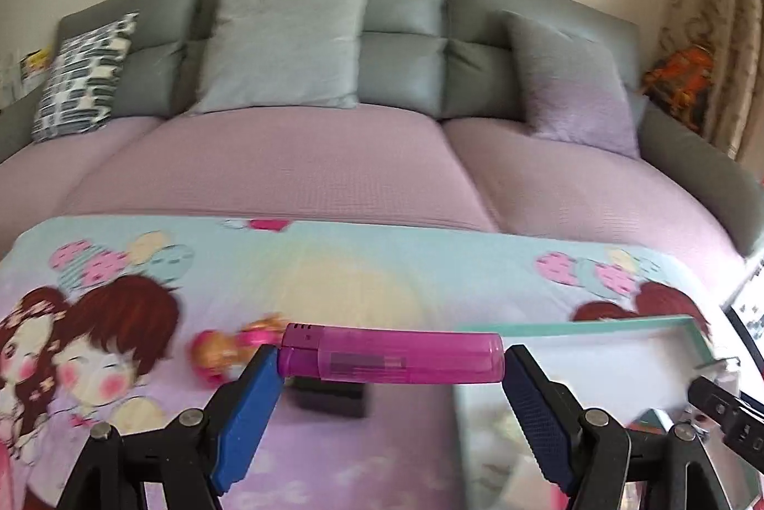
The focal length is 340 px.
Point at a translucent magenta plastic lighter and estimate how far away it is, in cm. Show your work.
Position in the image: (322, 352)
Edge pixels: (390, 383), (392, 331)
Span in pixels = √((392 - 390)² + (383 - 331)²) = 52 px
Actual span ≈ 1.7 cm
Distance = focal length · actual span / span in pixels = 340 · 1.7 / 52 = 11.1 cm
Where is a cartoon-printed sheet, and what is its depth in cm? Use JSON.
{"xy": [129, 287], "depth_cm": 26.0}
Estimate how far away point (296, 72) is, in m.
0.660
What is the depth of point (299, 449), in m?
0.193
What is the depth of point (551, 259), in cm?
36.7
